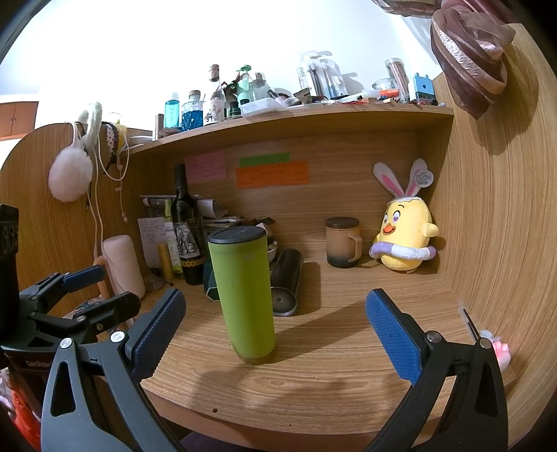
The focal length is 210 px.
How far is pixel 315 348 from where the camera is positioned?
10.81 inches

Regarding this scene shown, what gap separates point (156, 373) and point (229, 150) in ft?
1.900

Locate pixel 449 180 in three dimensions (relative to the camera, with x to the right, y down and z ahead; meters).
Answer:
(0.367, -0.106, 0.330)

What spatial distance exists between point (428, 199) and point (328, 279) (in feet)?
1.100

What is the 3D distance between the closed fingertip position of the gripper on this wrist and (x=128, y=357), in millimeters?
93

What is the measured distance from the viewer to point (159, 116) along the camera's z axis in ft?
1.372

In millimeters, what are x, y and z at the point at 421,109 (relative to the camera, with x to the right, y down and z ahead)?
(265, -219, 273)

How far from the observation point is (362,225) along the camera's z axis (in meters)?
0.570

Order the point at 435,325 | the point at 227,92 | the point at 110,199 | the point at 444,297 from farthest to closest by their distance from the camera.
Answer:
the point at 227,92 > the point at 110,199 > the point at 444,297 > the point at 435,325

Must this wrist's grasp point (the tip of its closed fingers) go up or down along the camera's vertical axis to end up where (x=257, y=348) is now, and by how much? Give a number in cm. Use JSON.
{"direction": "down", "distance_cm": 11.3}

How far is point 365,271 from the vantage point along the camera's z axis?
19.28 inches

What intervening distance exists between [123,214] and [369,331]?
61.2 cm

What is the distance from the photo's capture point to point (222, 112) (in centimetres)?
40.0

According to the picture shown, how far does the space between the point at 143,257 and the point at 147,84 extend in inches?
26.73

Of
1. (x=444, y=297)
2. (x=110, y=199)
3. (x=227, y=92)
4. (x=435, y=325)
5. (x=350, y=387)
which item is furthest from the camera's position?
(x=227, y=92)

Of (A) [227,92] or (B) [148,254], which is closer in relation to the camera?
(A) [227,92]

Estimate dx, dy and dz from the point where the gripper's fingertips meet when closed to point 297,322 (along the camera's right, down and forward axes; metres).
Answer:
(0.038, 0.119, 0.210)

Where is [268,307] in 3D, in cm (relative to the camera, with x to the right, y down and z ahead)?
(-0.7, 9.0, 24.2)

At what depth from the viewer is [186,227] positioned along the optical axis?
465 millimetres

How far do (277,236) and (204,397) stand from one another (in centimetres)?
48.6

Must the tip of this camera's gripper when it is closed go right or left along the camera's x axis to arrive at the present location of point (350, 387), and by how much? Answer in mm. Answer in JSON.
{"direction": "right", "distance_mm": 89}

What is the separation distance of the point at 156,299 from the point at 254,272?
1.161ft

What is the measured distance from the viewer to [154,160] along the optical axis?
0.577m

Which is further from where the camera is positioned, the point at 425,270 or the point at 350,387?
the point at 425,270

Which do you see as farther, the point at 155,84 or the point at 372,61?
the point at 155,84

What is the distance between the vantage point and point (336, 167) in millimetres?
545

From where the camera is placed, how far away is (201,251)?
19.62 inches
